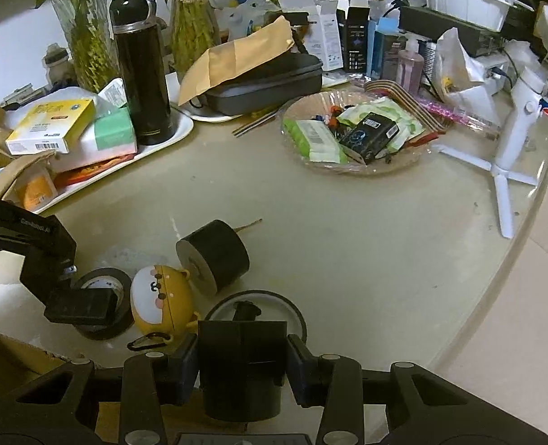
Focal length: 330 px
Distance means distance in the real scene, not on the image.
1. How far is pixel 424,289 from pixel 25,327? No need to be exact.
It's about 411 mm.
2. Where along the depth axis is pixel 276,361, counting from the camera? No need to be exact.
Around 122 mm.
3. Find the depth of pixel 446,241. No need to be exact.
About 358 mm.
